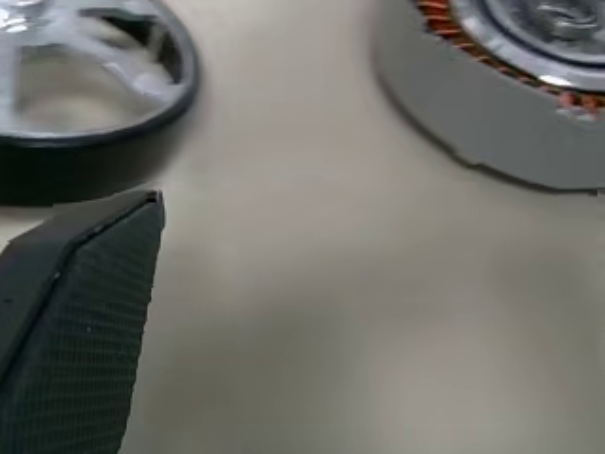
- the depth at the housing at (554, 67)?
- The range from the camera to the housing at (554, 67) is 0.168 m.
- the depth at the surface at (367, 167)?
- The range from the camera to the surface at (367, 167) is 0.173 m.
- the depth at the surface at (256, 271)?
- The range from the camera to the surface at (256, 271) is 0.146 m.
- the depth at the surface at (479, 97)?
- The range from the camera to the surface at (479, 97) is 0.163 m.
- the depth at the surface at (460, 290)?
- The range from the camera to the surface at (460, 290) is 0.150 m.
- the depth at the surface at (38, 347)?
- The range from the camera to the surface at (38, 347) is 0.067 m.
